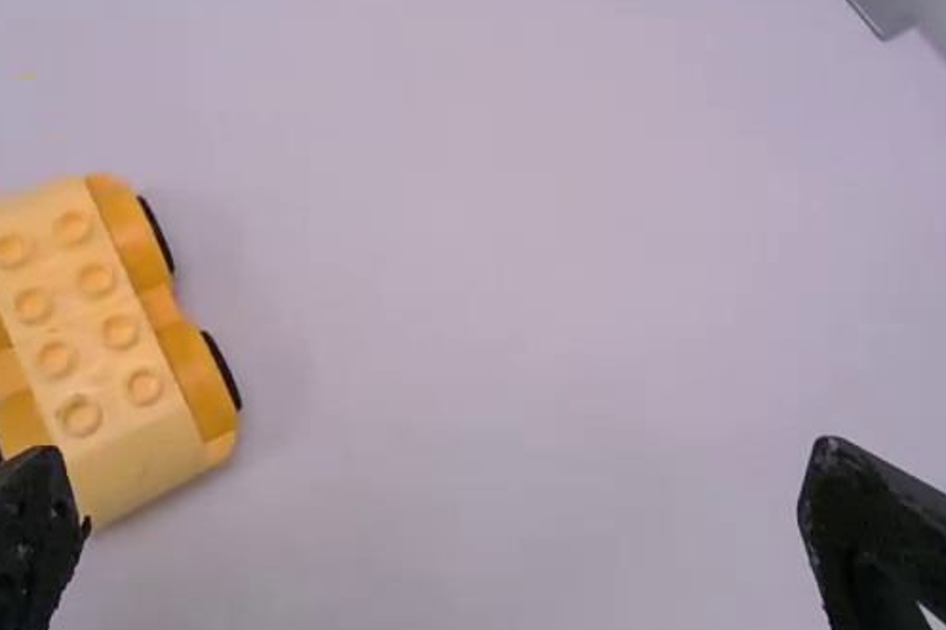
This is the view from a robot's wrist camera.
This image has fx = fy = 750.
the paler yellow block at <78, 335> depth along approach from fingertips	84 mm.
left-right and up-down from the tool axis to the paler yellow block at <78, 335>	90 mm to the left, then 37 mm down.
